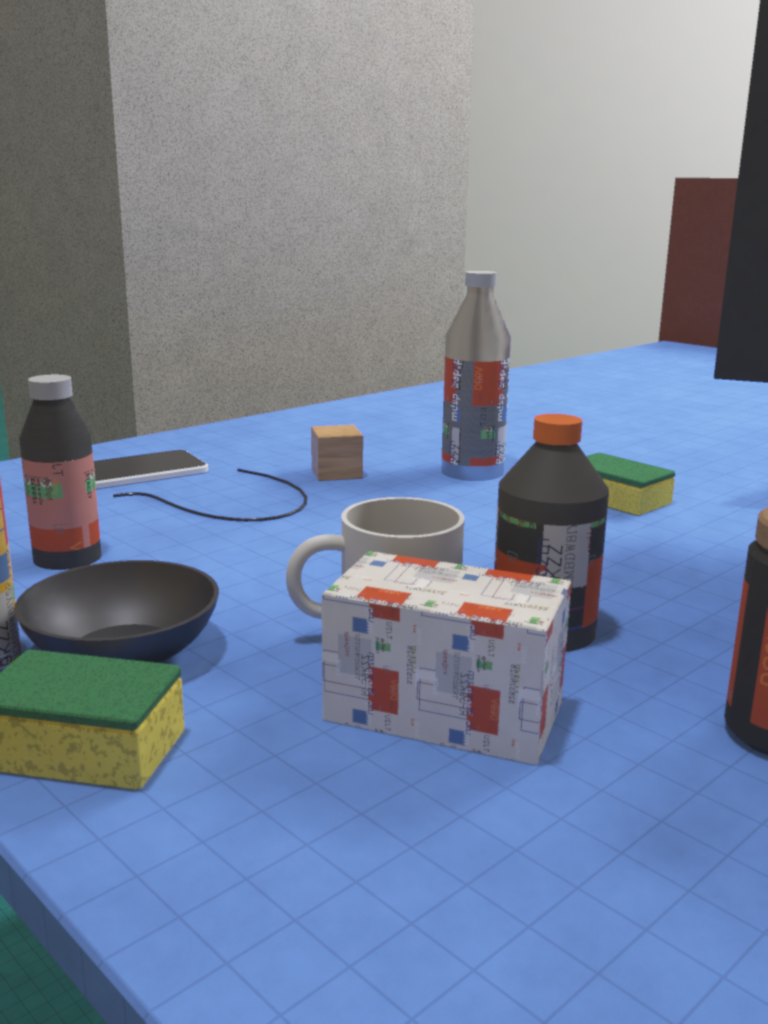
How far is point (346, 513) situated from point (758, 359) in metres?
0.421

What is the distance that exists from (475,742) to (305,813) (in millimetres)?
100

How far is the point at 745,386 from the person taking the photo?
145.2 cm

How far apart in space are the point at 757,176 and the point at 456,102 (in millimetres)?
1212

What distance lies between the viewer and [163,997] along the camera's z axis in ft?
1.153

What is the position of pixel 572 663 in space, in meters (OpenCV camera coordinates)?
(0.118, 0.095, 0.601)

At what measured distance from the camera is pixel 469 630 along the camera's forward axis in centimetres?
48.4

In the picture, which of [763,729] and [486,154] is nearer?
[763,729]

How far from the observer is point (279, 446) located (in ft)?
3.572

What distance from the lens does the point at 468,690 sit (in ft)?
1.624

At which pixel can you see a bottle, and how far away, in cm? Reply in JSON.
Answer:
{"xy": [59, 478], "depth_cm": 71.3}

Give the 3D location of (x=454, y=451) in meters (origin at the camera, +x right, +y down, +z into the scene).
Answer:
(0.071, -0.061, 0.969)

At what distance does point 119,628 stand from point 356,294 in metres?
1.277

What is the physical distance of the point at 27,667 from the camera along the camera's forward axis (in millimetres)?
505

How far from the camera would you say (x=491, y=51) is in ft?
9.737

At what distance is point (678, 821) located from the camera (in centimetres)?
45.3

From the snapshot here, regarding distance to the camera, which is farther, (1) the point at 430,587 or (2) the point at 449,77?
(2) the point at 449,77

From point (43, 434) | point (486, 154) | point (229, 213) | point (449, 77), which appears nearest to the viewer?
point (43, 434)
